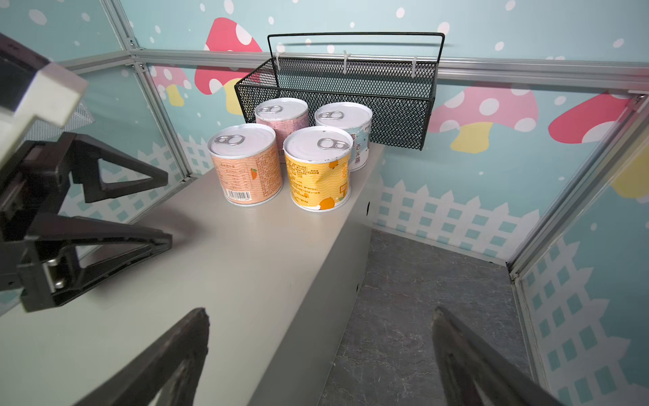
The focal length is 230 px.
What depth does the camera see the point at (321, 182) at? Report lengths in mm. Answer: 231
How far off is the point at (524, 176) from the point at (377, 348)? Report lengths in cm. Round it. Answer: 47
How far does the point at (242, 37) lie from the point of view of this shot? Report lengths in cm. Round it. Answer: 58
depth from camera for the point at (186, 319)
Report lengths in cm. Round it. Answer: 8
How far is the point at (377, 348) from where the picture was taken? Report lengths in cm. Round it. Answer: 46
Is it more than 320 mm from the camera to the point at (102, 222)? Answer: no
